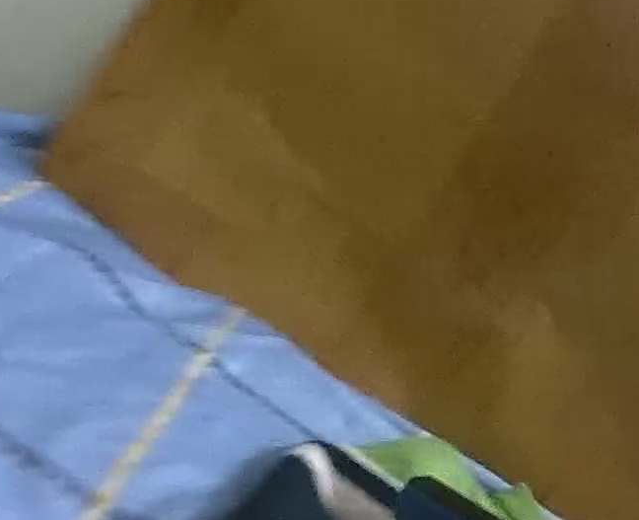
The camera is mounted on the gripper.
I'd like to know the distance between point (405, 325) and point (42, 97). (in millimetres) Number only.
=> 292
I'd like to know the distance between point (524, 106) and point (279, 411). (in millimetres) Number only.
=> 259
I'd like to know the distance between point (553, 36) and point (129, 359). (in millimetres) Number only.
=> 344
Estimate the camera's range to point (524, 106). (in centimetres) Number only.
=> 47.7
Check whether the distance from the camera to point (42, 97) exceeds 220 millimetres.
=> yep
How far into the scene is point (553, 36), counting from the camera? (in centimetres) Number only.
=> 46.5
